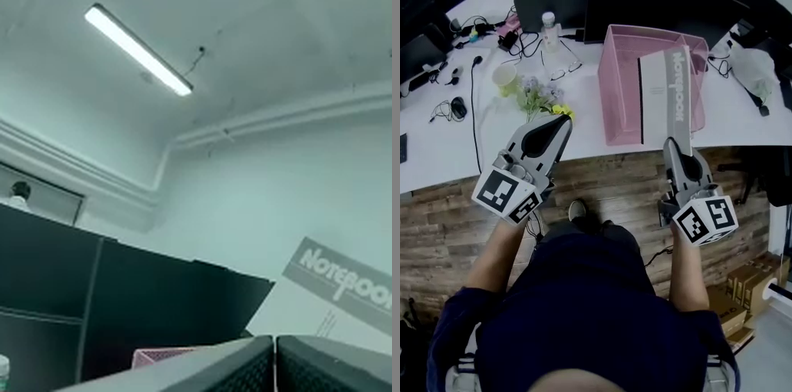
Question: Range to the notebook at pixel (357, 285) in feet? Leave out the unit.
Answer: 0.7

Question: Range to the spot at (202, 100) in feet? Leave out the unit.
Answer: 11.6

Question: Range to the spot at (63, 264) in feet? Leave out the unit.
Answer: 2.2

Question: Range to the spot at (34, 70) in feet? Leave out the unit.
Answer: 9.3

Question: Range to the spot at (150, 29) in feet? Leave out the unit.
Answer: 8.7

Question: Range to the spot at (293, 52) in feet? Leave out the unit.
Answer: 8.0

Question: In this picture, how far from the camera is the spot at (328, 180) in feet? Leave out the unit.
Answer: 7.7

